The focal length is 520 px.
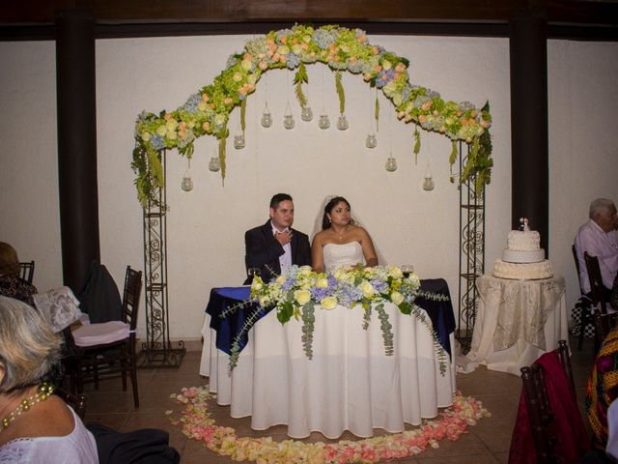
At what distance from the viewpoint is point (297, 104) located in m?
6.35

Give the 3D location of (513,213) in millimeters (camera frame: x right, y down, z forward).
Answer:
(2364, -218, 6051)

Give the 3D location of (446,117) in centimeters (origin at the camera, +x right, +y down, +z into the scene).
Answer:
(140, -116, 532)

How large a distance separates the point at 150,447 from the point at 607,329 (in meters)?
2.26

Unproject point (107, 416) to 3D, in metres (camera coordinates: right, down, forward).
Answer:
(-1.65, 1.51, 4.29)

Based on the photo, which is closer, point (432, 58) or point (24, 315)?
point (24, 315)

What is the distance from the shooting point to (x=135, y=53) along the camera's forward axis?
627 cm

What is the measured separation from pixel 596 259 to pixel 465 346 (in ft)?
5.36

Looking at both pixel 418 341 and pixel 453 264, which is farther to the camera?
pixel 453 264

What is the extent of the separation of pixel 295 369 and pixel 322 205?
2.82 meters

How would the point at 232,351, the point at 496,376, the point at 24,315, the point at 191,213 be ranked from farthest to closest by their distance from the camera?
the point at 191,213, the point at 496,376, the point at 232,351, the point at 24,315

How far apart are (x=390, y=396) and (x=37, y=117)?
5.34 m

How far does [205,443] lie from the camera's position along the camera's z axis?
12.2 feet

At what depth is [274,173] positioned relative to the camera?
21.0 ft

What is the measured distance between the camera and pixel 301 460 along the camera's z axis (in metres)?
3.40

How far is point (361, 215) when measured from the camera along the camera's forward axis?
6500 millimetres

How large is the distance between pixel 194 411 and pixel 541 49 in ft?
17.0

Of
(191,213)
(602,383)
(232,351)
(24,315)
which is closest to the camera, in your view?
(24,315)

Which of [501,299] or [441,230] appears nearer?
[501,299]

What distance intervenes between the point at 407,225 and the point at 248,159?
2127 millimetres

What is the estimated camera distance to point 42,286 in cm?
647

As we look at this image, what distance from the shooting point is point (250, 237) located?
5.31 m

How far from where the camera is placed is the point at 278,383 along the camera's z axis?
12.5 ft
